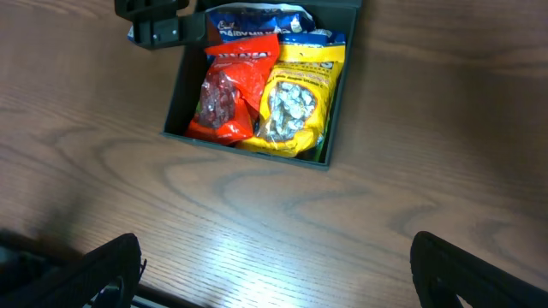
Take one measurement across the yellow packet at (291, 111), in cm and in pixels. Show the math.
True size ≈ 14.2 cm
Edges: (274, 153), (320, 47)
Size in the image = √((320 - 274)² + (153 - 47)²) = 116 px
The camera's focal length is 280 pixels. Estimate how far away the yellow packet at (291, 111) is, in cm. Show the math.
Distance = focal length · true size / size in the image = 280 · 14.2 / 116 = 34.3 cm
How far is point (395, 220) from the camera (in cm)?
34.3
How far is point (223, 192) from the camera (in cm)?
38.7
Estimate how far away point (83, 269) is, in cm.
7.0
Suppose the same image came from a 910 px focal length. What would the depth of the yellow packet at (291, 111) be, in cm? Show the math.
Distance = focal length · true size / size in the image = 910 · 14.2 / 116 = 111.4 cm
